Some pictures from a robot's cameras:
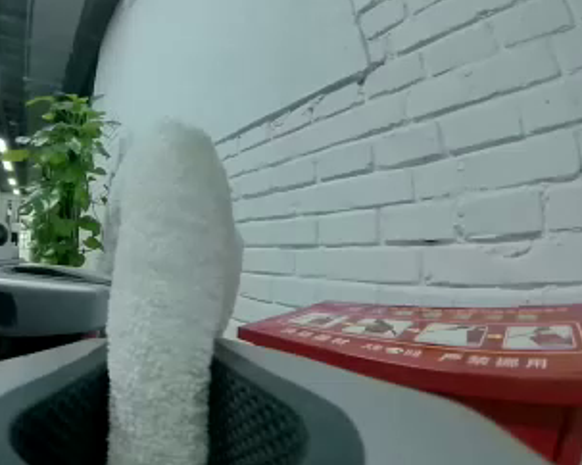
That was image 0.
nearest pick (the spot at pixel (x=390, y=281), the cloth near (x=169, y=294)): cloth near (x=169, y=294)
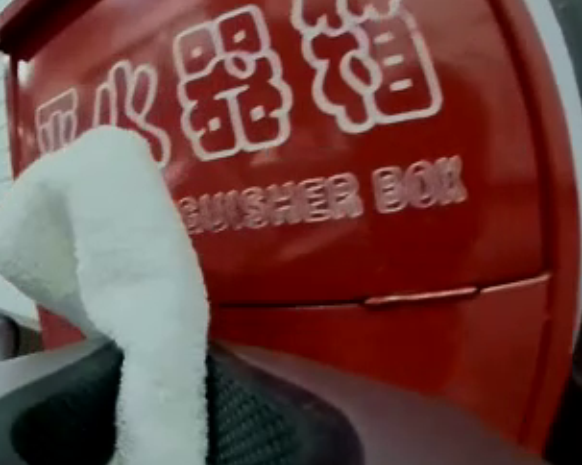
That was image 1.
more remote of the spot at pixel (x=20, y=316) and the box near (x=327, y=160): spot at pixel (x=20, y=316)
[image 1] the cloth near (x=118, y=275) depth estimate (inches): 2.5
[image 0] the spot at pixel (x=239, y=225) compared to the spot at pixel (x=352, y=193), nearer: spot at pixel (x=352, y=193)
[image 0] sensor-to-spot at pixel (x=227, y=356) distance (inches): 2.9
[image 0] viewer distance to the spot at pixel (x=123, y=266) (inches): 2.5
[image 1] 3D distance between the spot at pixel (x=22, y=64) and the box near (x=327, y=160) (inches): 9.2
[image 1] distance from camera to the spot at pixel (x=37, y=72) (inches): 5.1
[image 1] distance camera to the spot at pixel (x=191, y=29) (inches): 4.6
